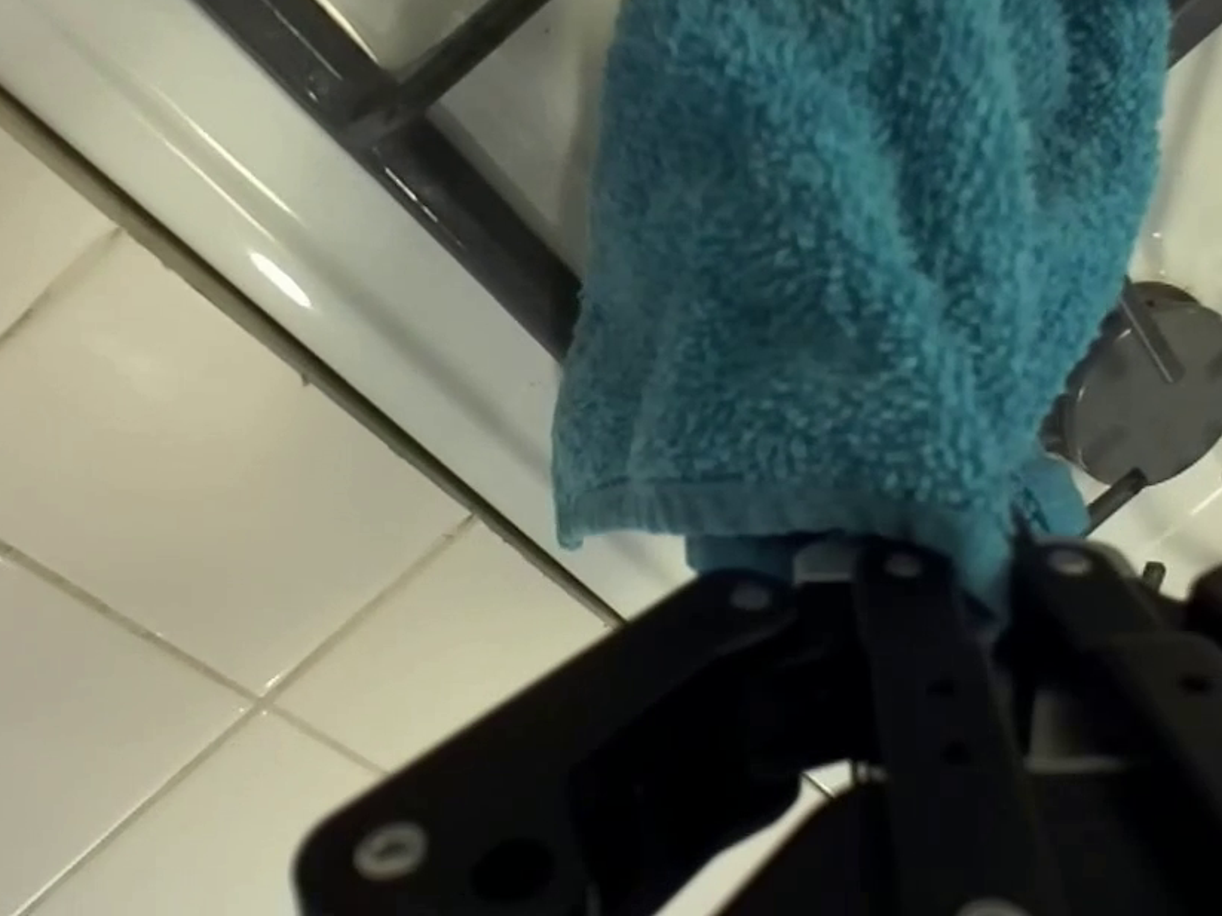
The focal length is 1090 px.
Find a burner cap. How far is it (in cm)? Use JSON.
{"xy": [1158, 388], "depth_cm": 35.6}
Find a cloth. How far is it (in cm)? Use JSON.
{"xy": [876, 217], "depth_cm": 13.8}
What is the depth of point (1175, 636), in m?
0.105
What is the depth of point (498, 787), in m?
0.091
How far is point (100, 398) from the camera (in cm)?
25.9
